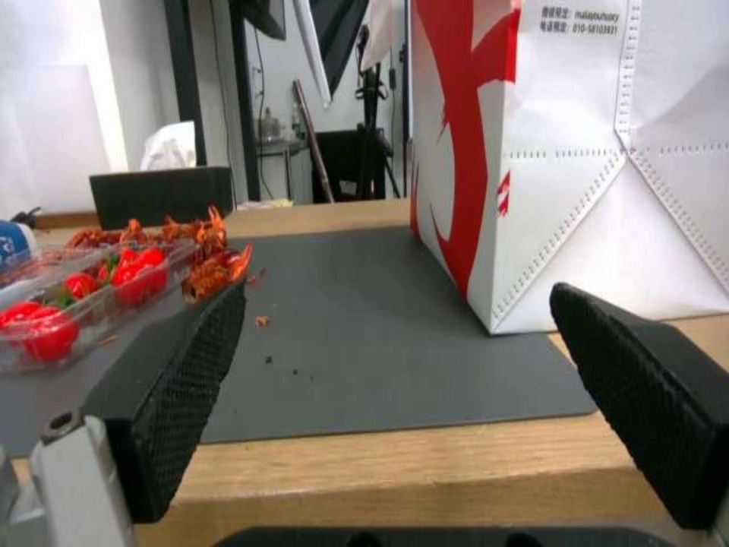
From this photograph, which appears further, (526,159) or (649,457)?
(526,159)

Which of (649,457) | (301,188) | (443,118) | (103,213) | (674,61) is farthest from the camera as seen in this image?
(301,188)

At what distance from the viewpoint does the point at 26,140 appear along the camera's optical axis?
74.0cm

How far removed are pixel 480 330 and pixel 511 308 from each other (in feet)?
0.085

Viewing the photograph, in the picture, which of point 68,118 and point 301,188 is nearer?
point 68,118

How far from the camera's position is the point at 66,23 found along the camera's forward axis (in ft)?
2.343

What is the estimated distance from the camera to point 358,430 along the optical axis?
7.54 inches

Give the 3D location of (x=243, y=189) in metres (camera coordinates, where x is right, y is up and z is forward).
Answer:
(-0.479, 0.247, 1.430)

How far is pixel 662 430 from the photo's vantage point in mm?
78

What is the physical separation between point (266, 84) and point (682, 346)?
3.019 metres

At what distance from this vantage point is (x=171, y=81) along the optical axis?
962 mm

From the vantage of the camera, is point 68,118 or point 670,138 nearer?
point 670,138

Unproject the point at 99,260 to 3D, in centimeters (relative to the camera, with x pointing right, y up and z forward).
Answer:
(-28.9, 1.2, 39.6)

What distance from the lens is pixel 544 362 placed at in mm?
229

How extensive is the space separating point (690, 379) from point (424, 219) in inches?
13.17

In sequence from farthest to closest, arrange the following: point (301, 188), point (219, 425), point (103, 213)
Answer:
point (301, 188)
point (103, 213)
point (219, 425)

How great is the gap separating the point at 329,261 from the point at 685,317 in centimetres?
33.1

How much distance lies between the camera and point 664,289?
264mm

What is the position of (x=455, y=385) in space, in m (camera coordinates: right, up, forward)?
(0.052, -0.049, 0.217)

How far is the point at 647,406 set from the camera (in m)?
0.082

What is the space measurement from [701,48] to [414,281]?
240 millimetres

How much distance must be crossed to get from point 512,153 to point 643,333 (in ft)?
0.539

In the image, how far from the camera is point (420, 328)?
0.922ft
